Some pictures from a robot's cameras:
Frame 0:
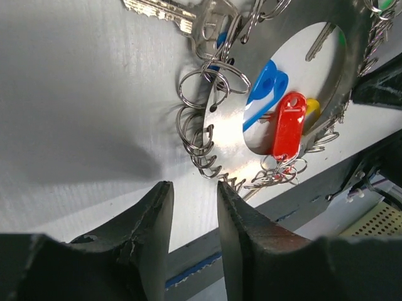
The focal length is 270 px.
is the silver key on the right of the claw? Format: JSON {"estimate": true}
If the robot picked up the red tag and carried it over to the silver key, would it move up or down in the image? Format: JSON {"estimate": "up"}
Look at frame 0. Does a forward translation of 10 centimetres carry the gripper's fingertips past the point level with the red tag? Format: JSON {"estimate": true}
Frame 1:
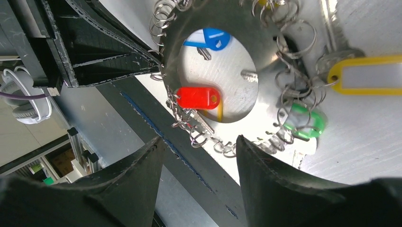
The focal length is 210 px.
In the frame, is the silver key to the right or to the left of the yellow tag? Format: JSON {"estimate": "left"}
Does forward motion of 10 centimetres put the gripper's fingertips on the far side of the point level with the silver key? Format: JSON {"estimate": true}
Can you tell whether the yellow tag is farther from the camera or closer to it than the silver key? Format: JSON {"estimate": "closer"}
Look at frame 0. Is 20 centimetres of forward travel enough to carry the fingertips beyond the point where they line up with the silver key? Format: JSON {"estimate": true}
